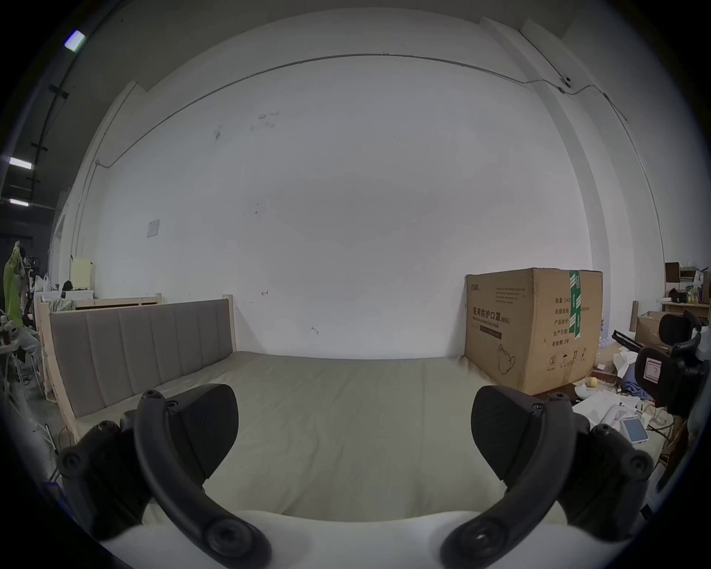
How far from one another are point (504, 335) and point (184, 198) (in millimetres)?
2420

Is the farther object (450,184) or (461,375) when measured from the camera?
(450,184)

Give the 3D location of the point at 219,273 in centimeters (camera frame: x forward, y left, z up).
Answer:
(129.2, 97.3, 8.7)

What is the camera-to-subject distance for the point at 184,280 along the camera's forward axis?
1312 millimetres

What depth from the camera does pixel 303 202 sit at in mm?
1256

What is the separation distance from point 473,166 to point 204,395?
166.5cm

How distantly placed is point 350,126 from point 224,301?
1.49 metres

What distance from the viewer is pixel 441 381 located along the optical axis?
830 mm

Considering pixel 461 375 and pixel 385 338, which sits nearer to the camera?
pixel 461 375

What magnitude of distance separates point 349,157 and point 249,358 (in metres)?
1.44

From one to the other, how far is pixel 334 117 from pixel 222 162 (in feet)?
3.17

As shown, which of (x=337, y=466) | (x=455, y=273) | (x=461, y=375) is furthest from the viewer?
(x=455, y=273)

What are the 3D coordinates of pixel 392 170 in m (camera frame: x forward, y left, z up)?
(1.216, -0.237, 0.744)

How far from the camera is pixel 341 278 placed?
1.23 m

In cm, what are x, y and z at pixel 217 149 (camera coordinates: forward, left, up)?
(131.7, 120.8, 118.1)

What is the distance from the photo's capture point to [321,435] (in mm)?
498

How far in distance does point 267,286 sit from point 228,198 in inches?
29.67

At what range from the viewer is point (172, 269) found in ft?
4.33

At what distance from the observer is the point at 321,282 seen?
4.078 ft

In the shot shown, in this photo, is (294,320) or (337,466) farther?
(294,320)

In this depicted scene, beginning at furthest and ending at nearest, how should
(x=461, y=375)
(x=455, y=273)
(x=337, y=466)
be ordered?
1. (x=455, y=273)
2. (x=461, y=375)
3. (x=337, y=466)

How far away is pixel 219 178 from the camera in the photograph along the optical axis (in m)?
1.31

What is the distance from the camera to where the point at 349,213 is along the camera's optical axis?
1.24 metres
